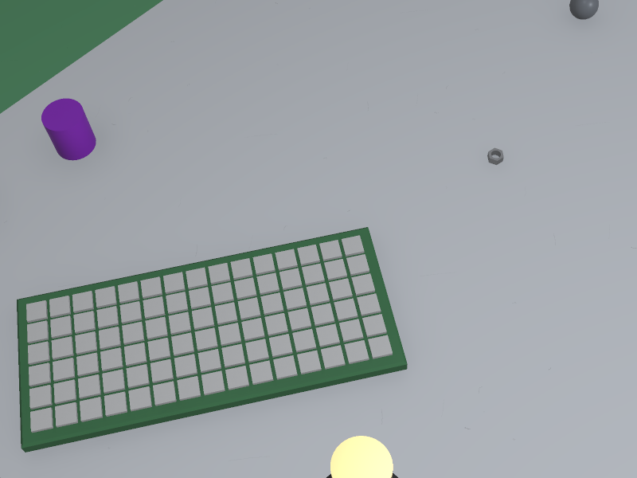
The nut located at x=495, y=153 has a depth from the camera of 79 cm.
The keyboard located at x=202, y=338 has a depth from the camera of 69 cm.
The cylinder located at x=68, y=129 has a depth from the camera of 78 cm.
